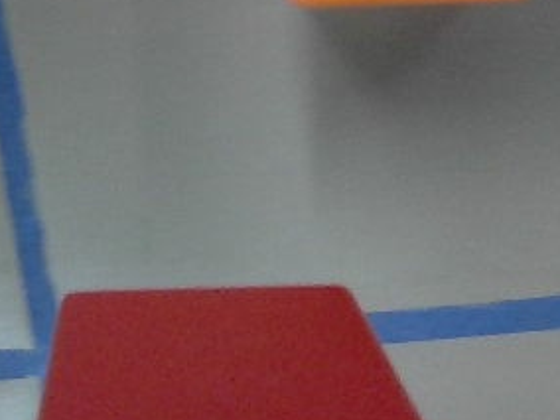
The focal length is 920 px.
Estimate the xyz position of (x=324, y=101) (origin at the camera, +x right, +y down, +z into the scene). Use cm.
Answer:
(1.2, -2.9, 25.0)

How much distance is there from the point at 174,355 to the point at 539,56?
0.153m

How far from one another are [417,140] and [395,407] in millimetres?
138

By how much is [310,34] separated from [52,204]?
0.287 feet

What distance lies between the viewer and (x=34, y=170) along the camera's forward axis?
0.257 m

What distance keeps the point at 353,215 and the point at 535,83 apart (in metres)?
0.058

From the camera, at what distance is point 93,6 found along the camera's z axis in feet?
0.799

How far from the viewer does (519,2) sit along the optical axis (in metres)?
0.242

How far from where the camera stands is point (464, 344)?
26.8cm

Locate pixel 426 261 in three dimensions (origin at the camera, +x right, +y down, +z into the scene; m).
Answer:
(0.040, 0.014, 0.262)

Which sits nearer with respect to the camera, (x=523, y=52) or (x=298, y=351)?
(x=298, y=351)

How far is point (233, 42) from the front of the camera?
24.6 centimetres

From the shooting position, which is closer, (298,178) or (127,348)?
(127,348)

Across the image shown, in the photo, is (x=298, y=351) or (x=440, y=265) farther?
(x=440, y=265)

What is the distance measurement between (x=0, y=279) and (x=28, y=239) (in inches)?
0.62

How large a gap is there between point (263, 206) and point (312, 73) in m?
0.039

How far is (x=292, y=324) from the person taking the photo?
141 millimetres

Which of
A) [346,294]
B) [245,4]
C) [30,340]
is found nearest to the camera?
[346,294]

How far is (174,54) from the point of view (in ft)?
0.810

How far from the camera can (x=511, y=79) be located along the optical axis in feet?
0.811

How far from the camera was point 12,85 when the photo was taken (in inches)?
9.85

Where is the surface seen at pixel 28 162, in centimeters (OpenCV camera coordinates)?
(-7.2, -1.3, 25.6)

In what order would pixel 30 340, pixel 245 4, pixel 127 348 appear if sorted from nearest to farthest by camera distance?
pixel 127 348 → pixel 245 4 → pixel 30 340
